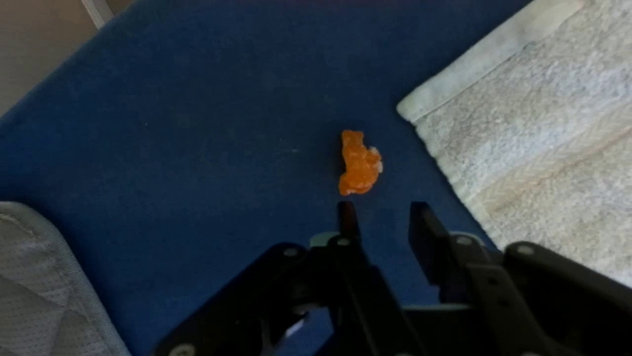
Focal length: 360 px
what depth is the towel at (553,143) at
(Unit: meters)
0.178 m
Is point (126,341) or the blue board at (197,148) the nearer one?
the blue board at (197,148)
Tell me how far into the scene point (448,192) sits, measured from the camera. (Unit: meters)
0.192 m
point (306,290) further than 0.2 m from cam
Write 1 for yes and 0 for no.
0
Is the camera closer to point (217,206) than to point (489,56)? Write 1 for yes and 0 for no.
0
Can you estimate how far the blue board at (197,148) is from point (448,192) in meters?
0.137 m
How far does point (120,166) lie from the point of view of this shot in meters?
0.202 m
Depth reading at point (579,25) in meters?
0.165 m
